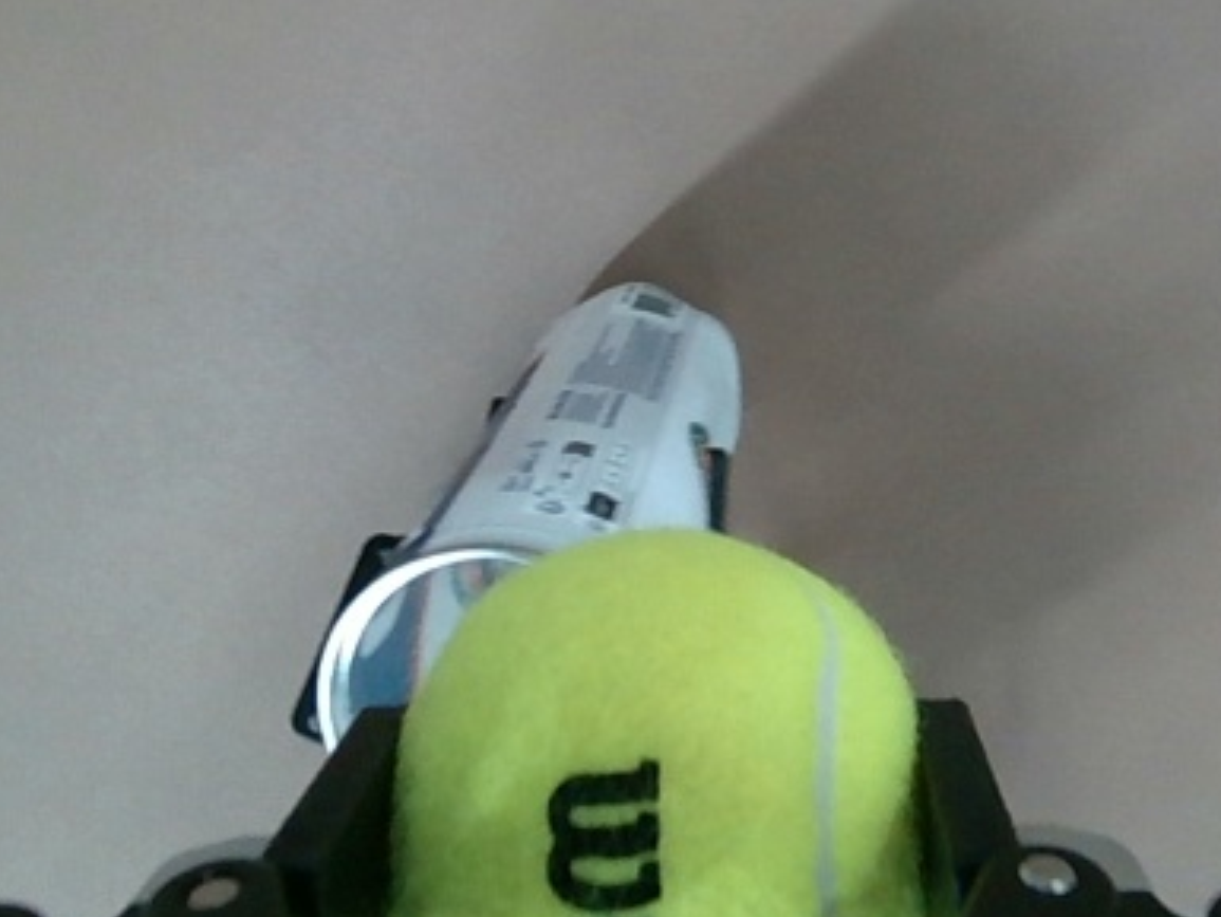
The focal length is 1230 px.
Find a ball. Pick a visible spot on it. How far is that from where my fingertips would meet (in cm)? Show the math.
Where the fingertips would meet: pixel (662, 753), depth ≈ 16.4 cm
Ball: pixel (654, 848), depth ≈ 12.2 cm
Ahead = object depth - fingertip depth = 12.2 - 16.4 = -4.2 cm
Right of the fingertips ≈ 0.2 cm
Down from the fingertips ≈ -0.6 cm
Total distance = sqrt(ahead^2 + right^2 + down^2) = sqrt((-4.2)^2 + 0.2^2 + (-0.6)^2) = 4.2 cm
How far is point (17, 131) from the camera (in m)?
0.43
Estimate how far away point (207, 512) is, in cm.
48.3
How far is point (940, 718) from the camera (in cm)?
14.7
